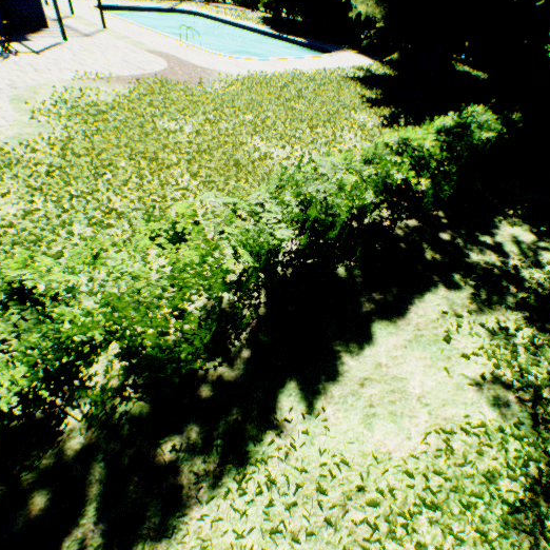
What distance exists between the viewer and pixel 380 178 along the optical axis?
5267mm

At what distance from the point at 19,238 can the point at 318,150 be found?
24.9 ft

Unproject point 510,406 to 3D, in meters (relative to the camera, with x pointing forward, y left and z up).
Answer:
(3.92, -2.86, -1.59)

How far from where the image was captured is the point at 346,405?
396 cm

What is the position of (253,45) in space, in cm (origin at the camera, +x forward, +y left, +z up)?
(2942, 177, 2000)

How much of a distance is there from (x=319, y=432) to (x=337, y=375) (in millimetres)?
793

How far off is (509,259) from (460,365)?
3.37 metres

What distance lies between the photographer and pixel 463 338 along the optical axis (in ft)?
15.9

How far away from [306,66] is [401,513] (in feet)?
69.7

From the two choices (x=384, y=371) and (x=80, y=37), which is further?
(x=80, y=37)

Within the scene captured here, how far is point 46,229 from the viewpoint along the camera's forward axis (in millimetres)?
6257

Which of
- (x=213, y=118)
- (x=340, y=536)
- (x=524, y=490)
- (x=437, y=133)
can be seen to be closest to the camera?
(x=340, y=536)

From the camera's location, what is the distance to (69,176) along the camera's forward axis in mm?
7639

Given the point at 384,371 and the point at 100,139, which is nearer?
the point at 384,371

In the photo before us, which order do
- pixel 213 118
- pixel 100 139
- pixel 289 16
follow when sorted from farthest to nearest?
pixel 289 16, pixel 213 118, pixel 100 139

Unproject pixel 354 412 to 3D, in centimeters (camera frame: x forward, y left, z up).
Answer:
(389, -94, -160)

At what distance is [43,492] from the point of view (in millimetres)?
3268

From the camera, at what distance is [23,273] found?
2881 millimetres

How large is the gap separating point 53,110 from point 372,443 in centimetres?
1241

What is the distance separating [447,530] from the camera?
2854 millimetres

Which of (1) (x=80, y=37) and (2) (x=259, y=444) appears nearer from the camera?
(2) (x=259, y=444)

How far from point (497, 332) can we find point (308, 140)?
315 inches

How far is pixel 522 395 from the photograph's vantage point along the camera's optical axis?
4.02 metres
